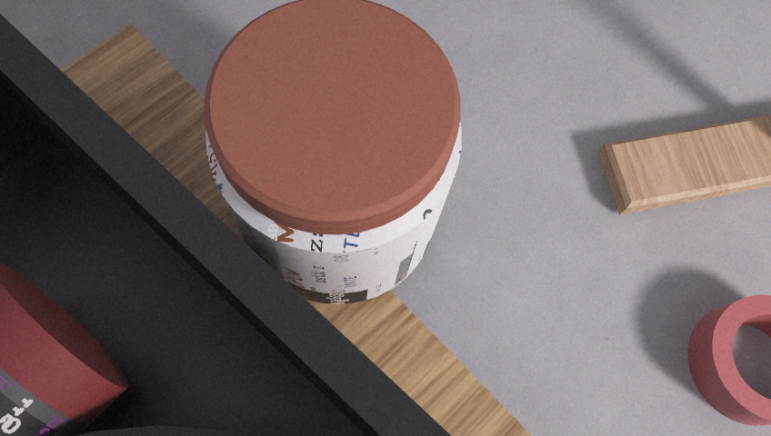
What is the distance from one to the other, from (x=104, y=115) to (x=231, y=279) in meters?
0.066

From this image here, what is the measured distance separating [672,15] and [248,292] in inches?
9.88

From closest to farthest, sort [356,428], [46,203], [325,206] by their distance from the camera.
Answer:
1. [325,206]
2. [356,428]
3. [46,203]

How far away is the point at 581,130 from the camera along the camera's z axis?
0.294 meters

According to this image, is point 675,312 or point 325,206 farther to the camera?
point 675,312

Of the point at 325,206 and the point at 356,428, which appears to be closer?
the point at 325,206

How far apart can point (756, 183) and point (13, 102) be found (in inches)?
11.82

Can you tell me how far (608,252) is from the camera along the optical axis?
27.5 centimetres

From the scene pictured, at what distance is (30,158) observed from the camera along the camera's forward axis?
272 mm

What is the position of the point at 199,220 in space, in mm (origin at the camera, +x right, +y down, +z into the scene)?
(-54, 1, 192)

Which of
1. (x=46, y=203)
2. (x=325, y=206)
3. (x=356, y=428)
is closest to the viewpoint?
(x=325, y=206)

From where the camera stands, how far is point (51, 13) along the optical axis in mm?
301

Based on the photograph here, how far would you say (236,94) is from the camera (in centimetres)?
18.4

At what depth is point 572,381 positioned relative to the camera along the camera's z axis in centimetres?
25.6

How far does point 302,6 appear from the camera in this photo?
195mm

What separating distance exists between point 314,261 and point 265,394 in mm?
73

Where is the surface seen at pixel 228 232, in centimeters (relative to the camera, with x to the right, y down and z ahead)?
(-4.5, 0.4, 19.1)

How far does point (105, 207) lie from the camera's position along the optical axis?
0.875 ft

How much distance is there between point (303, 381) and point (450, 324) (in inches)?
2.41

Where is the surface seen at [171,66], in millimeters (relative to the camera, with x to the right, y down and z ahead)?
(-95, -67, 294)

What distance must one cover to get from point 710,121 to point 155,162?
241mm

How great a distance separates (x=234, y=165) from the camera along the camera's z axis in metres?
0.177
